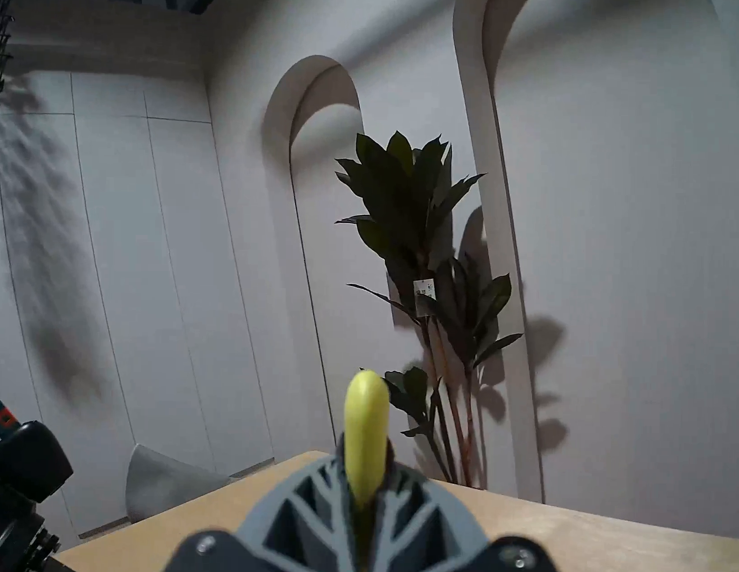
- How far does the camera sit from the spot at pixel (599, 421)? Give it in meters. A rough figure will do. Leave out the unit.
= 1.46
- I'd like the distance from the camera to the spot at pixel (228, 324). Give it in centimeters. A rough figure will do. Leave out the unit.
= 259
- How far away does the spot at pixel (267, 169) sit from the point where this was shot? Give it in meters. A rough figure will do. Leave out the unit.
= 2.43
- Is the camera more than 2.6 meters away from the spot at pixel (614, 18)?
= No.
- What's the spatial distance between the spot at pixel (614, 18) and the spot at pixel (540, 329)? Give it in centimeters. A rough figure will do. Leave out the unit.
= 107
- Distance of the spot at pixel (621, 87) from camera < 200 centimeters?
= Yes.
